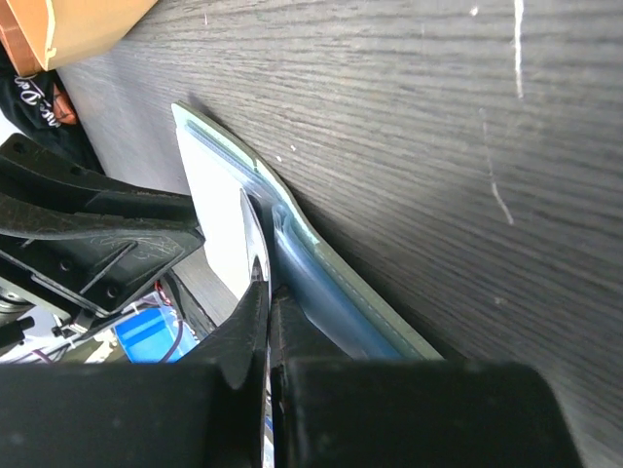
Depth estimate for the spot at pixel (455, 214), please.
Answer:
8 cm.
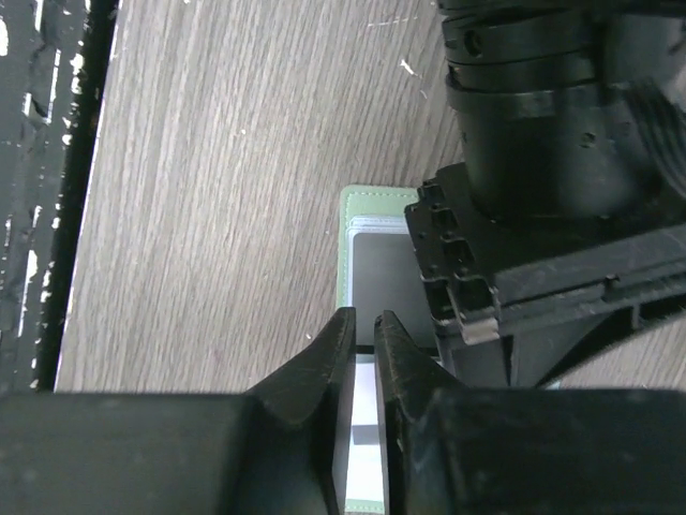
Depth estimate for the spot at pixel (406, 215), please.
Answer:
16 cm.
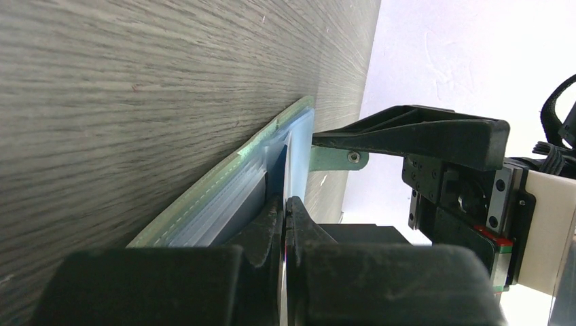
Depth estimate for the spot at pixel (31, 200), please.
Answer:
5 cm.
